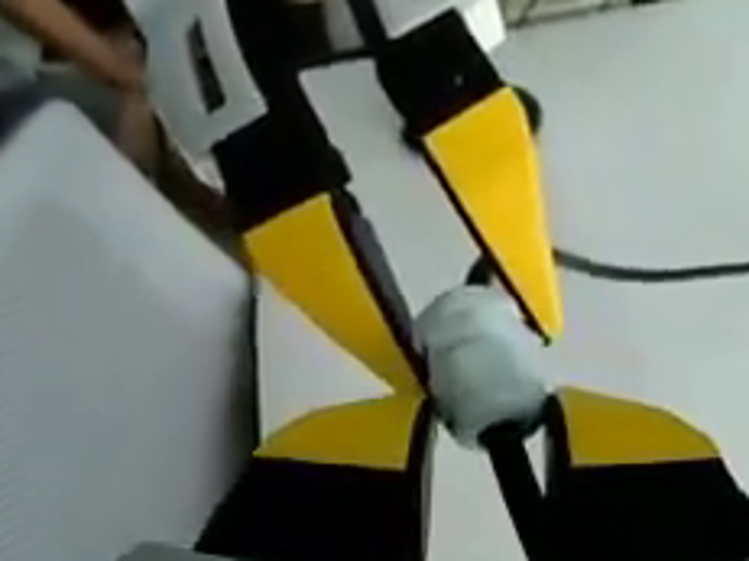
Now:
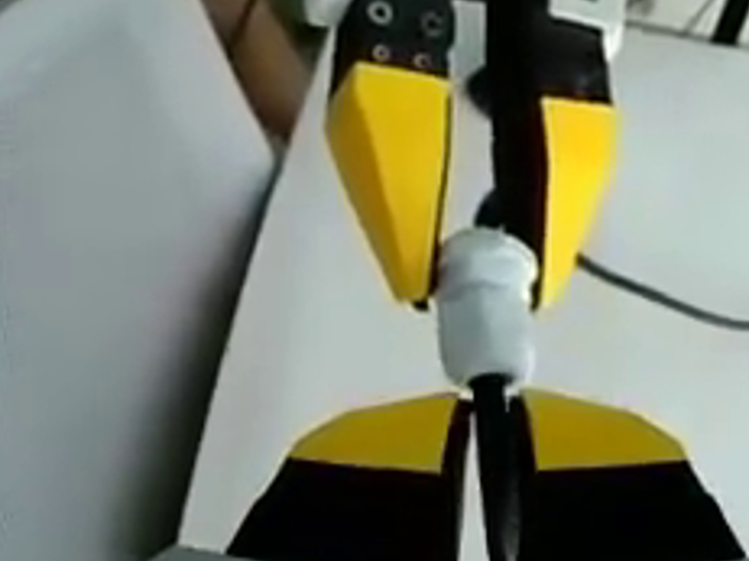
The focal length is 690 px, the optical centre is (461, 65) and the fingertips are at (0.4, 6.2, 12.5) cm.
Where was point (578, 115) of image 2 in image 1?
[462, 131]
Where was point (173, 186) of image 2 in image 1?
[158, 324]
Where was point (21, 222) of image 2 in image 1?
[25, 410]
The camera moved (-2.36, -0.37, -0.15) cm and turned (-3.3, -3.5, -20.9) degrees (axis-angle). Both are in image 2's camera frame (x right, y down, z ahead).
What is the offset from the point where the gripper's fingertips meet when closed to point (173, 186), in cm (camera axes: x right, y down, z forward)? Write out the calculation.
In image 1: (158, 324)
Lens distortion: too large to triangulate
Depth ≈ 33.3 cm
Right of the camera ≈ -15.0 cm
Down from the camera ≈ 6.3 cm
Offset = (right, down, depth) - fingertips = (-15.0, 6.3, 33.3) - (0.4, 6.2, 12.5) = (-15.4, 0.1, 20.8) cm
Between the fingers? no
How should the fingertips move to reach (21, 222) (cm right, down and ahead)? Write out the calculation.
In image 1: (25, 410)
Lens distortion: too large to triangulate
Depth ≈ 23.7 cm
Right of the camera ≈ -18.2 cm
Down from the camera ≈ 6.5 cm
Offset = (right, down, depth) - fingertips = (-18.2, 6.5, 23.7) - (0.4, 6.2, 12.5) = (-18.6, 0.3, 11.2) cm
Between the fingers? no
